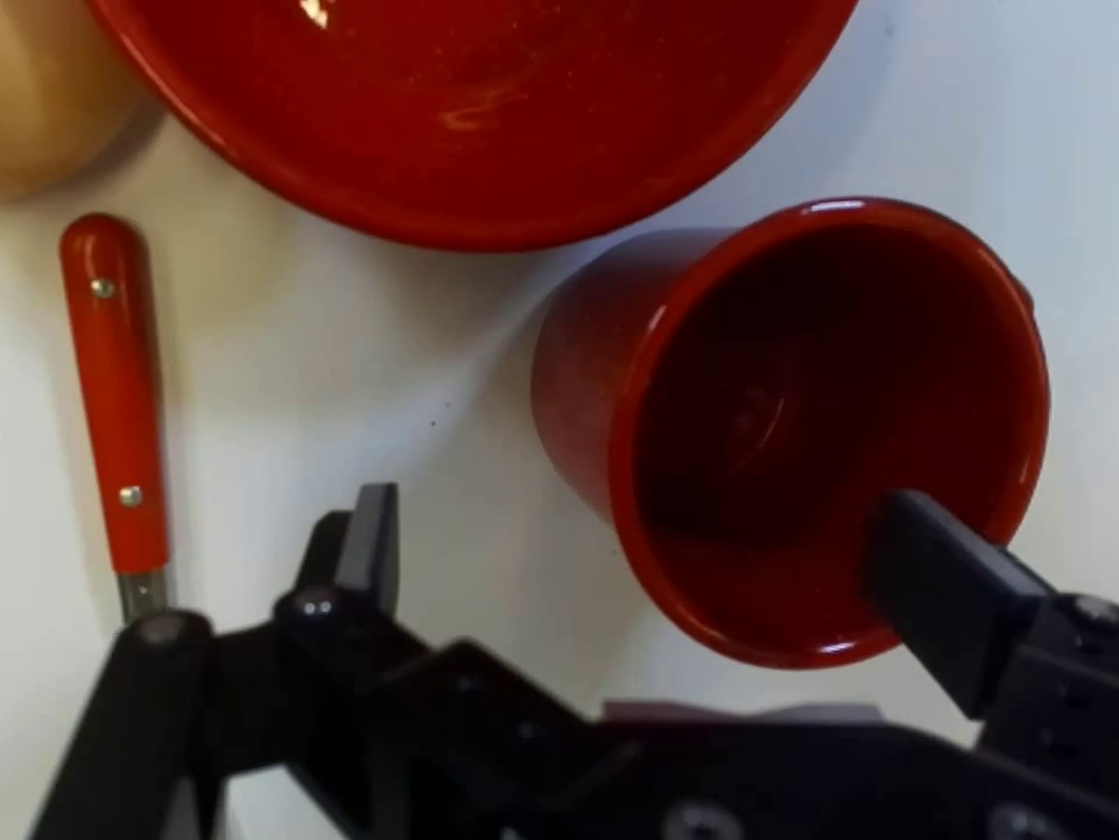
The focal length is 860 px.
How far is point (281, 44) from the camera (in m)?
0.201
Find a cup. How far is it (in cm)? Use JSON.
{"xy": [789, 363], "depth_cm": 23.3}
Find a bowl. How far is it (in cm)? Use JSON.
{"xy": [484, 124], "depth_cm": 21.1}
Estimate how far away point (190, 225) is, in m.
0.213
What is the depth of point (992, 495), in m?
0.170
